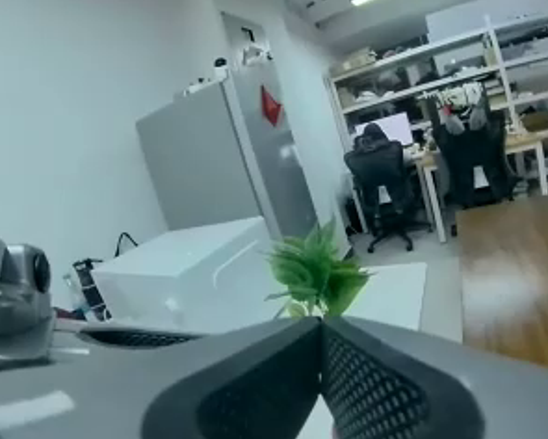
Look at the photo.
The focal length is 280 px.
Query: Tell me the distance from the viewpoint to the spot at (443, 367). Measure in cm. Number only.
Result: 6.4
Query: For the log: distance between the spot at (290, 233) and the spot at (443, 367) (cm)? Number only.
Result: 106.7
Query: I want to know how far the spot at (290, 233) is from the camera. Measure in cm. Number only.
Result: 113.1
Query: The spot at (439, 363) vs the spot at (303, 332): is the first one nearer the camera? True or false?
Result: true
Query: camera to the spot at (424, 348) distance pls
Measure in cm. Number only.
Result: 7.6
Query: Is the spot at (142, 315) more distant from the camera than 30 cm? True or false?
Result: true
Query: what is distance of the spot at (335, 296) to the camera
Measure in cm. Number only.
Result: 35.2
